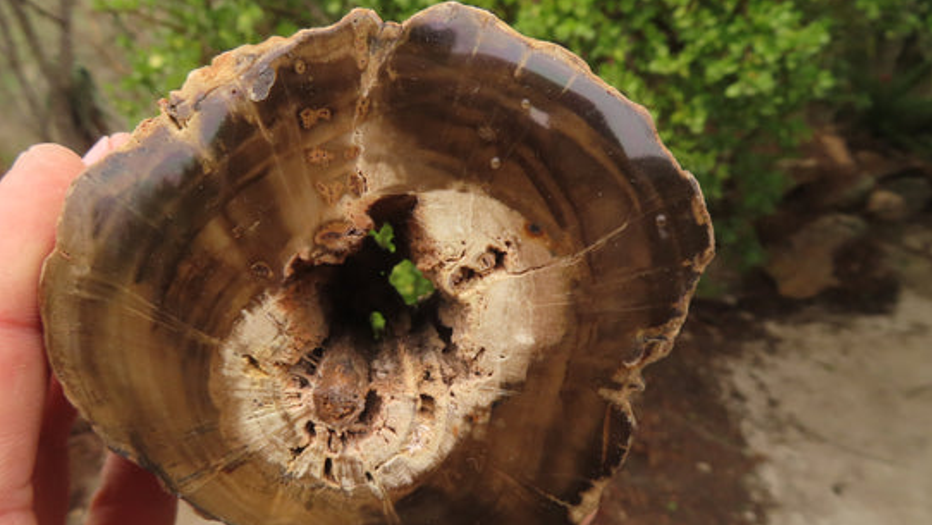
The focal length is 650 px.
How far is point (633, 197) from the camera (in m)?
0.093
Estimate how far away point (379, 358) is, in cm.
11.2
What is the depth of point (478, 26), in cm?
9.0
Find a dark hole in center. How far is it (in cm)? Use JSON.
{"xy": [374, 281], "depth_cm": 12.2}
